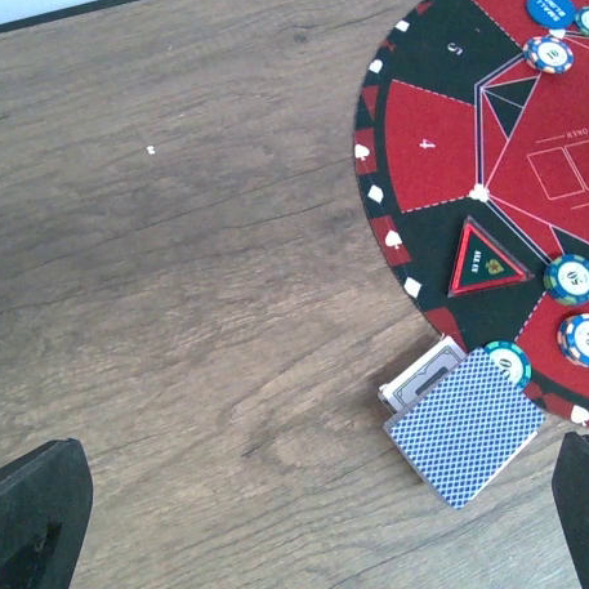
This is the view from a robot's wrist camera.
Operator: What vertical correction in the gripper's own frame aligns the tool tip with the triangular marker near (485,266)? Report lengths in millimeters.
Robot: The gripper should go 81mm down.
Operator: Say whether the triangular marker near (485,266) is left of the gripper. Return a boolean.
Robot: False
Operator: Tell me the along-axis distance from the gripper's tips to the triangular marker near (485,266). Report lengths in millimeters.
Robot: About 292mm along the axis.
